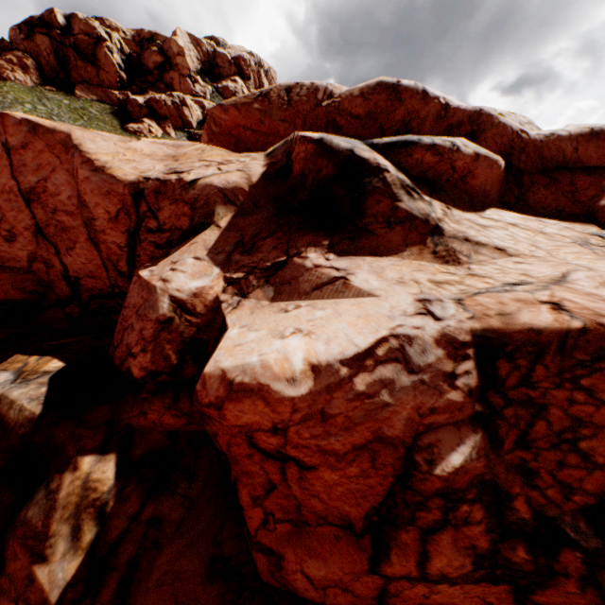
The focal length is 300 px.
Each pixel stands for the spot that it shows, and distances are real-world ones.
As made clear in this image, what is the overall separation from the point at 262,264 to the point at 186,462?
24.1ft

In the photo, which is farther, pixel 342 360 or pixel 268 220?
pixel 268 220

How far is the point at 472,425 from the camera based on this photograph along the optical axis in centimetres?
678

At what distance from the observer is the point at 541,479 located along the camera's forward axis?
20.5ft

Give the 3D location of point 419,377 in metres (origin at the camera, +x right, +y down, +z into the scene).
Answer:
(2.70, 1.74, 7.00)

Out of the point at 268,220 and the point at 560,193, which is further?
the point at 560,193

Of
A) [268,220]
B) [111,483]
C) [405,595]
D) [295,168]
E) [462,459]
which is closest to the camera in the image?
[462,459]

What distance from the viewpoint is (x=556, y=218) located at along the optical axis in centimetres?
1520

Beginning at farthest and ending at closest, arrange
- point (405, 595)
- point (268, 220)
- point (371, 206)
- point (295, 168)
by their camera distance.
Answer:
point (295, 168) > point (268, 220) > point (371, 206) > point (405, 595)

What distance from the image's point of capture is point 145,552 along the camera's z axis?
7.92 meters

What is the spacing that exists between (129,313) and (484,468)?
11.8 metres

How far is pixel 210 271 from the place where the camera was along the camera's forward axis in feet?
38.1

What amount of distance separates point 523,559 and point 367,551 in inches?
123

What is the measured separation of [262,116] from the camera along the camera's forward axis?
818 inches

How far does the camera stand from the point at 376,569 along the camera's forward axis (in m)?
6.89

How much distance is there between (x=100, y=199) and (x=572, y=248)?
67.9ft

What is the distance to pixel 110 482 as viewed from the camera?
28.5 ft

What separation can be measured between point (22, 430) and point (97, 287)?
9.18m

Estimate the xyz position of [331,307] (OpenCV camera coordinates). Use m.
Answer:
(0.92, 0.17, 9.64)

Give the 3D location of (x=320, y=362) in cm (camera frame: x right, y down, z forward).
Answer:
(43, 141, 710)

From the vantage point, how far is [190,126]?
5784cm

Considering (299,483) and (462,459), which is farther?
(299,483)

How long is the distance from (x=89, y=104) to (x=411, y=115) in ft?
188
